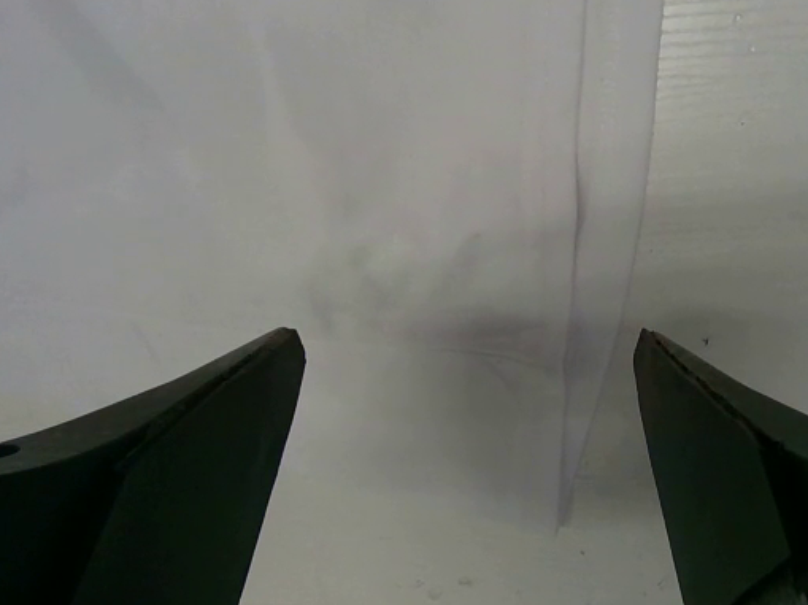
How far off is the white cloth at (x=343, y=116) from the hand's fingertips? About 11.0 cm.
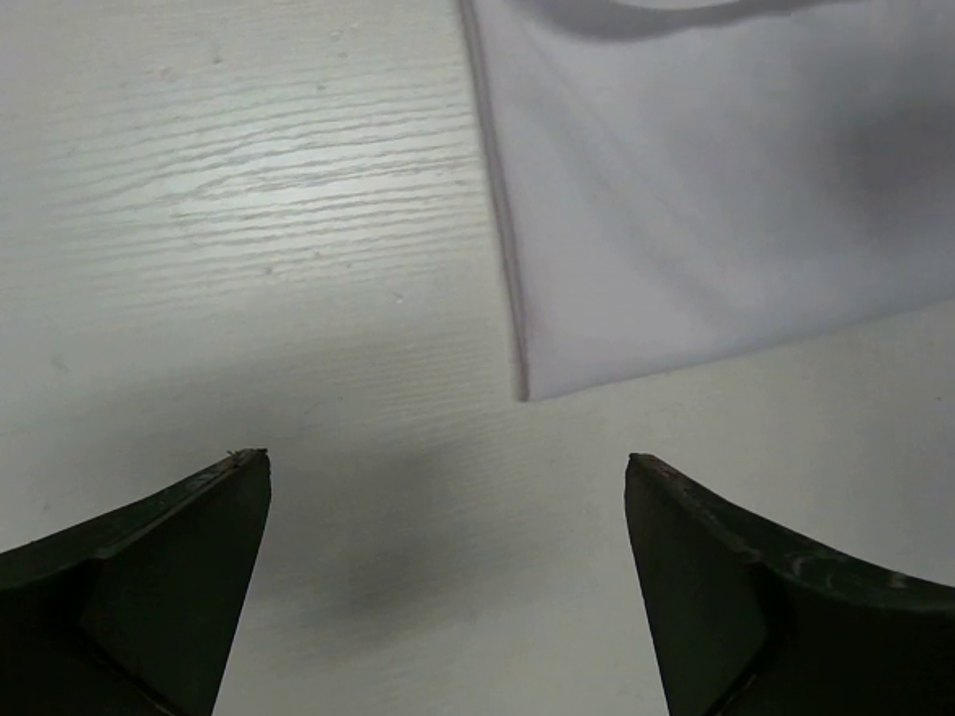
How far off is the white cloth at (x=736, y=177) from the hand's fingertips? About 20.9 cm.
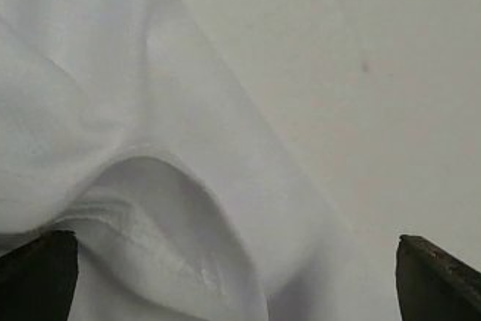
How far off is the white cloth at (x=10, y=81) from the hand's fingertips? About 7.2 cm.
